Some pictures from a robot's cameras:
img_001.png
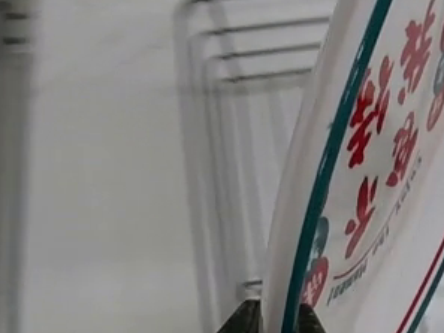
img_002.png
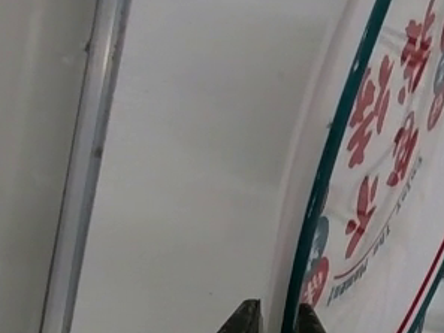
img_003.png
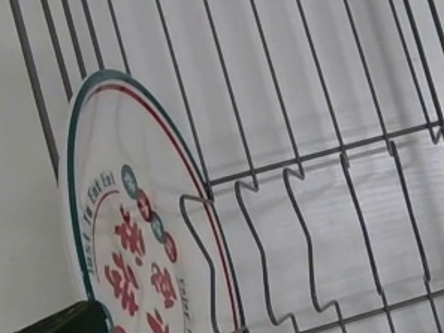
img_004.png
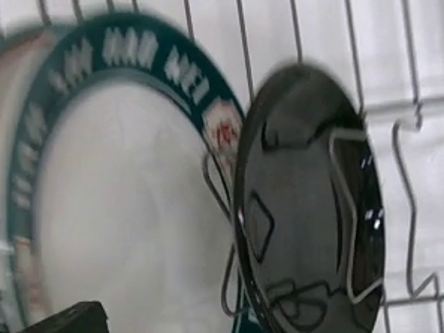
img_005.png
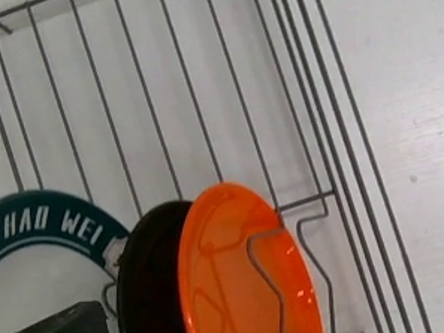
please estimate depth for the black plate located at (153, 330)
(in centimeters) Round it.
29 cm
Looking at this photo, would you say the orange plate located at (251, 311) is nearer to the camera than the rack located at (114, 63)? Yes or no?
yes
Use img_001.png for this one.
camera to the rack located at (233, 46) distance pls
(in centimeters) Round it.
59 cm
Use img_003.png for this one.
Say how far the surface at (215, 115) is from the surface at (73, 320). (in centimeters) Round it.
29 cm
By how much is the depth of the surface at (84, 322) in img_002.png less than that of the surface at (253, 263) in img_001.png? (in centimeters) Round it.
11 cm
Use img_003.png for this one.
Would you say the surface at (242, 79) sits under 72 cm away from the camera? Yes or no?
yes
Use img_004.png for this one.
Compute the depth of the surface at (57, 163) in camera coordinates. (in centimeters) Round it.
22 cm
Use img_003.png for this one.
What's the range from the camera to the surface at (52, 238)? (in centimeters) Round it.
40 cm
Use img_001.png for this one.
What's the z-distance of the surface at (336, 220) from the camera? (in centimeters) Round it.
16 cm
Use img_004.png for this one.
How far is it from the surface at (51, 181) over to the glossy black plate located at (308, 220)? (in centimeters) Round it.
11 cm
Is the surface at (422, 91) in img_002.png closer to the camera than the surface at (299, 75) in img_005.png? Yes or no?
yes
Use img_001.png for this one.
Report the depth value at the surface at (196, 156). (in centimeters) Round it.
54 cm
